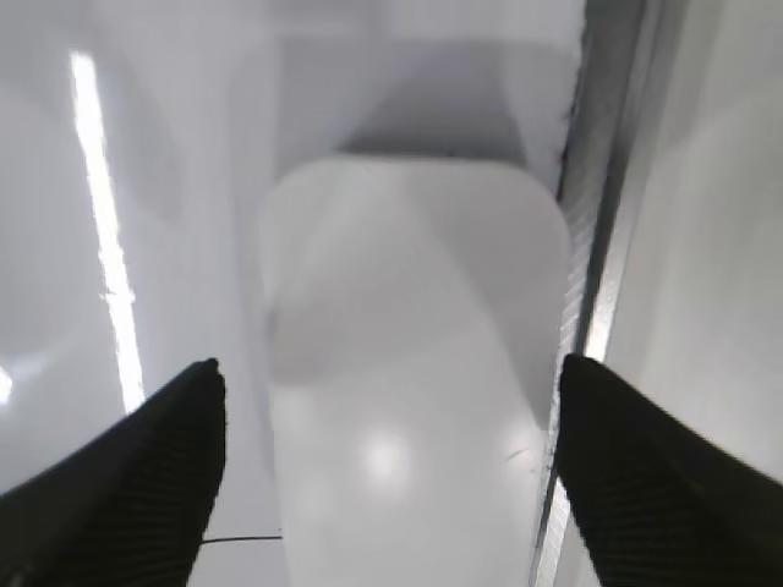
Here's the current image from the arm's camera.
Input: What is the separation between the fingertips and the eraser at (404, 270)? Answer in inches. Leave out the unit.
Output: 1.0
